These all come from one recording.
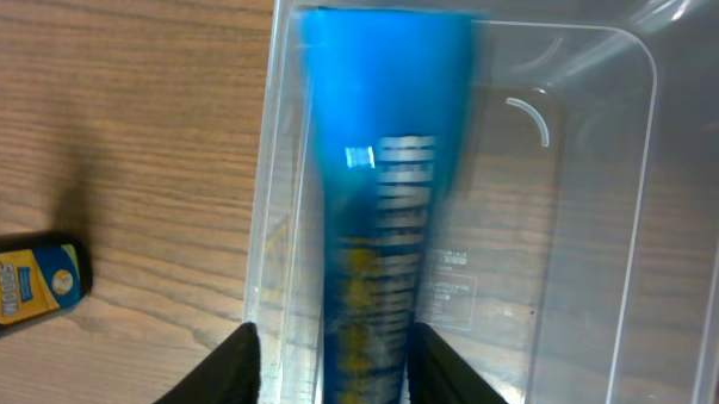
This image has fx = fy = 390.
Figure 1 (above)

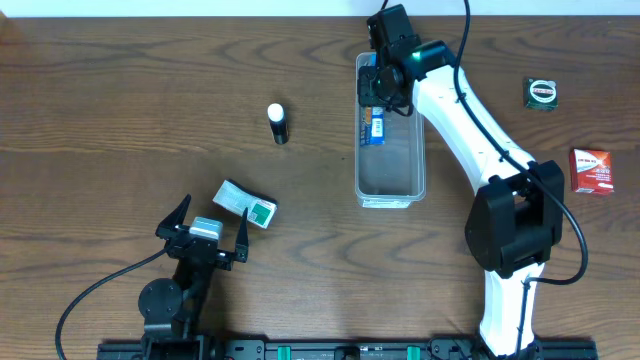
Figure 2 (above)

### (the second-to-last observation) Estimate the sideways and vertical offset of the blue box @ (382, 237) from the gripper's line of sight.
The sideways and vertical offset from the gripper's axis to the blue box @ (382, 237) is 11 mm right and 31 mm up.

